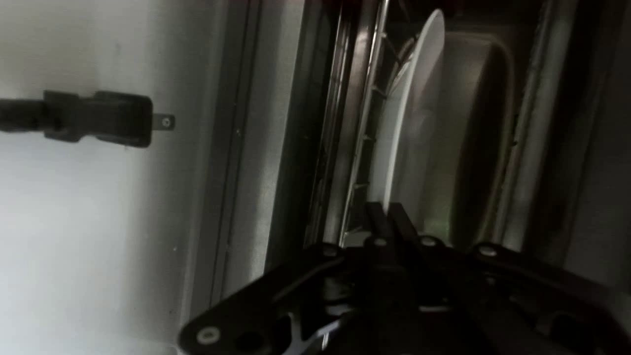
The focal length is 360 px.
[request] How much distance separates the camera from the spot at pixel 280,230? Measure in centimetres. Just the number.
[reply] 22.1
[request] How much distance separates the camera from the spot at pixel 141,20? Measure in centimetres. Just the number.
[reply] 14.6
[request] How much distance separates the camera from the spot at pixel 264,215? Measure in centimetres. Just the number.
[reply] 20.3
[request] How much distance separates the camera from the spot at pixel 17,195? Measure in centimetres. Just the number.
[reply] 11.7
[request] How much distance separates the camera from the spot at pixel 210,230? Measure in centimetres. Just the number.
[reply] 20.0
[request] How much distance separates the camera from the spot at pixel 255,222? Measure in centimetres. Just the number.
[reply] 20.4
